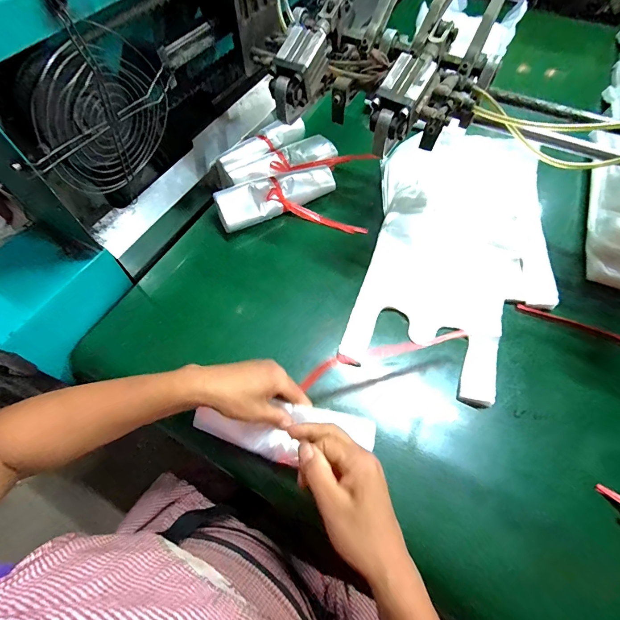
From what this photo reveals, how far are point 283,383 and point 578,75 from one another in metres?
1.504

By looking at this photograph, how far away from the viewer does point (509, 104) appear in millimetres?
437

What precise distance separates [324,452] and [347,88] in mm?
448

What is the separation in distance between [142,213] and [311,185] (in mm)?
271

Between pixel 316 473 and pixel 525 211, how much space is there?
0.511m

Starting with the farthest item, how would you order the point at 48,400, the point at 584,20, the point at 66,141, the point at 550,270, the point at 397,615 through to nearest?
the point at 584,20, the point at 550,270, the point at 66,141, the point at 48,400, the point at 397,615

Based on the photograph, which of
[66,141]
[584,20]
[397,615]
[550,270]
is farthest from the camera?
[584,20]

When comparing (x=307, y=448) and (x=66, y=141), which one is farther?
(x=66, y=141)

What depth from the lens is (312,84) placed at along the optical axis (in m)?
0.408

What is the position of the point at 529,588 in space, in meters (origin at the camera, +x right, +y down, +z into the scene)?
(0.220, 0.278, 0.332)

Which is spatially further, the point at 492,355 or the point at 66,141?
the point at 492,355

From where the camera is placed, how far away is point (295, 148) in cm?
59.2

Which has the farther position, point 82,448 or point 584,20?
point 584,20

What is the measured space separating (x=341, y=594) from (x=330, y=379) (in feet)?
0.886

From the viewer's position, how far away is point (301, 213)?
574 millimetres

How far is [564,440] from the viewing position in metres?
0.394

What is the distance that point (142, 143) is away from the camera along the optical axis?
43.4cm

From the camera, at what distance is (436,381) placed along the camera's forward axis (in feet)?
1.442

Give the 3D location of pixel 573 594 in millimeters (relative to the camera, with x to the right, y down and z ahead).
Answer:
(260, 280, 326)

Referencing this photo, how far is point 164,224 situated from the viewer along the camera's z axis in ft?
1.738

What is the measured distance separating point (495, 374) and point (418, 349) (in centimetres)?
9.9

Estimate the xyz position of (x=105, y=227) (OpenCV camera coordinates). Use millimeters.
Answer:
(-286, -115, 464)

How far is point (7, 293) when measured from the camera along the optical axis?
0.409 metres
